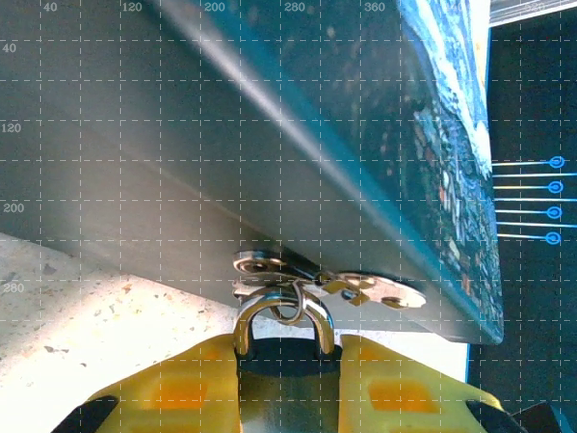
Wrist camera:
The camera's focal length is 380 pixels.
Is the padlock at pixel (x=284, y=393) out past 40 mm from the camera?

yes

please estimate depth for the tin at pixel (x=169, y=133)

36 mm

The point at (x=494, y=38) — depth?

623 mm

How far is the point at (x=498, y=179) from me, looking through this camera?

587 mm

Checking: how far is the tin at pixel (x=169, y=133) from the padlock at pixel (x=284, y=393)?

62 mm

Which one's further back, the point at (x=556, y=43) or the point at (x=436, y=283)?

the point at (x=556, y=43)

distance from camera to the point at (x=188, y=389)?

69 mm

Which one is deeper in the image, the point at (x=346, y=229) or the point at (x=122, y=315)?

the point at (x=122, y=315)

